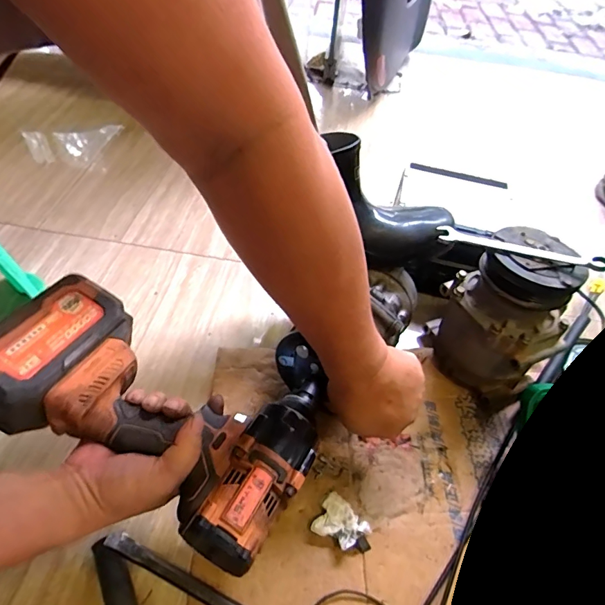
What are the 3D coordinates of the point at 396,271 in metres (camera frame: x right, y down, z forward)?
(0.122, -0.041, 0.544)

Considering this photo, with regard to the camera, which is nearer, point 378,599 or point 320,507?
point 378,599

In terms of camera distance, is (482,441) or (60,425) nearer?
(60,425)

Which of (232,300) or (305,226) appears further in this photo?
(232,300)

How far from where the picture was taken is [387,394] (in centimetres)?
39.0

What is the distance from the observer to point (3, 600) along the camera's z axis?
398 mm

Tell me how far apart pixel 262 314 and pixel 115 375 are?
0.300m

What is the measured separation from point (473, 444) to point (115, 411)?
410mm

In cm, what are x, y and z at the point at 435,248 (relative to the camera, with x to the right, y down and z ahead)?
(15.6, -6.3, 49.2)

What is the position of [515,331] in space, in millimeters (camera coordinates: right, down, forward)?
(241, 33, 469)

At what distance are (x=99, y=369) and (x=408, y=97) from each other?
1.282 metres

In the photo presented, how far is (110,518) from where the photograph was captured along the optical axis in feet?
1.021

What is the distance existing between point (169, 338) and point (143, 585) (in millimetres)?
289

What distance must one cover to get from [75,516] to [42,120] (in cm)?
95.0

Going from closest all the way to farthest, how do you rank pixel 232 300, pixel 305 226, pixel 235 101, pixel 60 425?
pixel 235 101 < pixel 305 226 < pixel 60 425 < pixel 232 300

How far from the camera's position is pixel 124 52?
6.84 inches

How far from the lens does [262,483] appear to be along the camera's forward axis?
336 millimetres

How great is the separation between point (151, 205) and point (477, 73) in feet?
3.607

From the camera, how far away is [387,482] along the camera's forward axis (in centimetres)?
47.7

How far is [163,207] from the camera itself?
755mm

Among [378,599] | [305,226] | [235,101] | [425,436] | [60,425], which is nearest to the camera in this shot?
[235,101]

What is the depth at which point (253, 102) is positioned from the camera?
202 millimetres

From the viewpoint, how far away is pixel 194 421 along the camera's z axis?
348 millimetres
